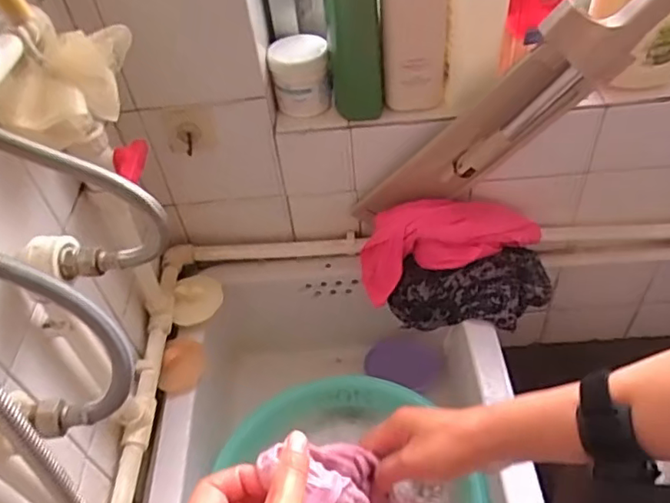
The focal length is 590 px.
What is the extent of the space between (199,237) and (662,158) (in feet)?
2.019

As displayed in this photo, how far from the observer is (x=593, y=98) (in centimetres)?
68.3

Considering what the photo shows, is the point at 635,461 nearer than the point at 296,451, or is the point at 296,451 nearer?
the point at 296,451

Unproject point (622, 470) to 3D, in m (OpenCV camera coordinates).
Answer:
(0.204, 0.155, 0.419)

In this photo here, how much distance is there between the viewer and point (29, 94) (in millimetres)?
447

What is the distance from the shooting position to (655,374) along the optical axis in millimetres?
393

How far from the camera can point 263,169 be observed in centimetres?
74.8

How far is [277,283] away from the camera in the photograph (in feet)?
2.700

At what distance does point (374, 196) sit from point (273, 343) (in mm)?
288

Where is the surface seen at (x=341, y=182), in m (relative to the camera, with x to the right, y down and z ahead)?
(0.008, -0.089, 0.767)

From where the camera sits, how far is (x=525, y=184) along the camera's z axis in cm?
77.7

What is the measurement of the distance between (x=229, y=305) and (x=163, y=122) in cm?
27.5

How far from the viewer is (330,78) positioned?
0.708 metres

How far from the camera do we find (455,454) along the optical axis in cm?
46.5

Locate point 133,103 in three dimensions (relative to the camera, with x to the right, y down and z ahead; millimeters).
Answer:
(-228, -167, 670)

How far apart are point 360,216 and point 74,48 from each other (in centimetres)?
42.8

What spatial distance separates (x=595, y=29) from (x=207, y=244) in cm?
54.5

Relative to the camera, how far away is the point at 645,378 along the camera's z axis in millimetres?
397

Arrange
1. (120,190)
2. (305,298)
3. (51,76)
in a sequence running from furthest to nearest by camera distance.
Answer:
(305,298), (51,76), (120,190)

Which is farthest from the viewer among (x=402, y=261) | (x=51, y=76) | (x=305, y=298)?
(x=305, y=298)

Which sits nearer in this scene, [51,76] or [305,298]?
[51,76]

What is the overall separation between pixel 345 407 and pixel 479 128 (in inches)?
15.43

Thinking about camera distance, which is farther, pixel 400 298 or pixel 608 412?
pixel 400 298
